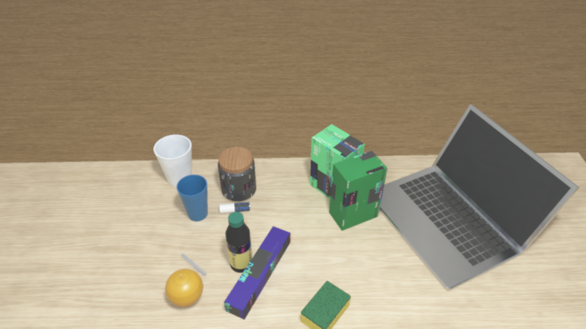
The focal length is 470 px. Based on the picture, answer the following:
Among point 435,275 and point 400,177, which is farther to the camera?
point 400,177

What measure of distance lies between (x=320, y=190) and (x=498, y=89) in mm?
1845

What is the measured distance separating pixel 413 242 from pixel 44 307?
773 millimetres

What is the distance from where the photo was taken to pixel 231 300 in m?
0.909

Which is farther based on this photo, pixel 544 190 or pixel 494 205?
pixel 494 205

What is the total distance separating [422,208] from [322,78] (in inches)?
65.54

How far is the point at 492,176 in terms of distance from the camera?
3.524ft

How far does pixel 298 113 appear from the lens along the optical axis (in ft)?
7.956

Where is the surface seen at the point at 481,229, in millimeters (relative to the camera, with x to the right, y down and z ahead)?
(425, 147, 1065)

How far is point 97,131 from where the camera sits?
7.603ft

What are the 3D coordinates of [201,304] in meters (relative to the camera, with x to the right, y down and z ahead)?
(-0.182, 0.280, 0.942)

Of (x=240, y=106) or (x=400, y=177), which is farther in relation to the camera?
(x=240, y=106)

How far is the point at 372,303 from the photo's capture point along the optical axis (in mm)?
945

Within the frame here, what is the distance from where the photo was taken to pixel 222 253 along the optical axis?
103.1cm

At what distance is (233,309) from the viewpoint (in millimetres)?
910

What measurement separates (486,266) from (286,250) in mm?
426

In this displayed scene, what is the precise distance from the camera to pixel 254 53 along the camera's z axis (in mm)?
2859
